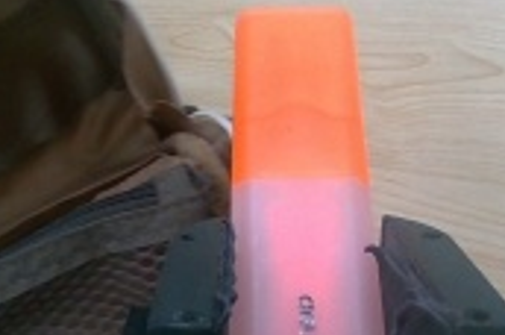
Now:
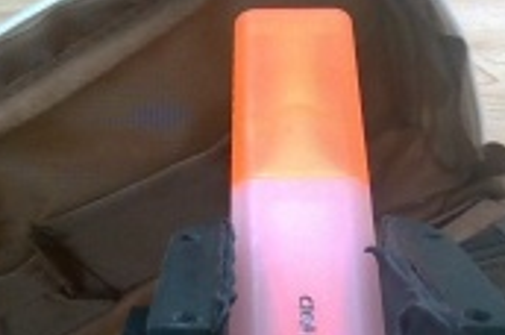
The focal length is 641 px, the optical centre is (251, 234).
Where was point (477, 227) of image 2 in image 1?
[140, 181]
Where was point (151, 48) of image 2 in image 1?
out of view
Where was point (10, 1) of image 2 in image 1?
out of view
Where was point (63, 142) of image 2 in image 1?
out of view
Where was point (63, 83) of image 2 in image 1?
out of view
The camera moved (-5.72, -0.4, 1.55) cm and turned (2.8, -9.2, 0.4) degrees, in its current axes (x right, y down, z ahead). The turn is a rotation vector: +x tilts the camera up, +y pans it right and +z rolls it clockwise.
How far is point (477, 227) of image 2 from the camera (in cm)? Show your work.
In image 1: (140, 181)
Lens distortion: small
Corrected for the turn = (140, 181) rotated by (-2.8, 9.2, -0.4) degrees = (244, 213)
Shift in x = 244 - 477 = -233 px
Pixels from centre = 244 - 251 = -7 px
Depth = (focal length × move right - pixels from centre × move ahead) / shift = (641 × (-5.72) - (-7) × 1.55) / (-233) = (-3666.52 - (-10.85)) / (-233) = -3655.67 / (-233) = 15.7 cm
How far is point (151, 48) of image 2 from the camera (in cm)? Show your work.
In image 1: out of view, so can't triangulate
Estimated depth ≈ 13.8 cm
